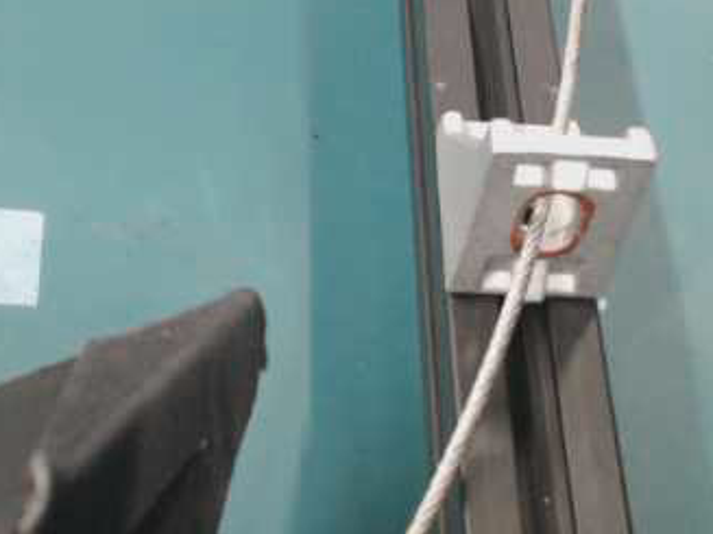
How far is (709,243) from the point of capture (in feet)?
0.779

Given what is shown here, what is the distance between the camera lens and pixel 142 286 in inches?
8.56

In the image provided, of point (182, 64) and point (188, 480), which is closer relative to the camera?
point (188, 480)

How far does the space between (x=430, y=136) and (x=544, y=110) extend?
17 mm

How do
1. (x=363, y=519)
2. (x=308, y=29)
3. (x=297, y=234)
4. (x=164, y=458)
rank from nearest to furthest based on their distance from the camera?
(x=164, y=458) → (x=363, y=519) → (x=297, y=234) → (x=308, y=29)

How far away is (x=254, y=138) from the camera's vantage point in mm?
238

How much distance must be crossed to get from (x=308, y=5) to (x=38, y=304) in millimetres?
81

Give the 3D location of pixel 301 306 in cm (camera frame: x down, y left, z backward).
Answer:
(0.6, 0.8, -21.9)

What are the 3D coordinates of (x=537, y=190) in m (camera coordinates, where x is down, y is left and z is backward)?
(-0.009, -0.021, -0.160)

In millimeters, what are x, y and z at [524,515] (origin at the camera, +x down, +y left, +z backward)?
(29, -19, -161)

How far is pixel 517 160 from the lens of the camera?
0.514 feet

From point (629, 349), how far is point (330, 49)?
0.077 metres

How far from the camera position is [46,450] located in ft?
0.340

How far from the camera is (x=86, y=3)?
0.830ft

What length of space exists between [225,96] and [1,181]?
1.59 inches

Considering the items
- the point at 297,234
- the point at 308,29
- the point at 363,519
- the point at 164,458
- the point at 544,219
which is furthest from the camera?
the point at 308,29

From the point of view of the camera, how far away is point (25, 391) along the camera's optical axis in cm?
11.8

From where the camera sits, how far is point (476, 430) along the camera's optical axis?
0.542ft

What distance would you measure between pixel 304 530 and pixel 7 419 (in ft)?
0.299

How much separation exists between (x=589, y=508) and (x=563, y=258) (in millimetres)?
31

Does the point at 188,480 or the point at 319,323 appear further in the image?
the point at 319,323

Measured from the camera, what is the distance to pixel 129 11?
9.95 inches

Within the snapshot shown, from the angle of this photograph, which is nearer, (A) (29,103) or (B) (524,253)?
(B) (524,253)
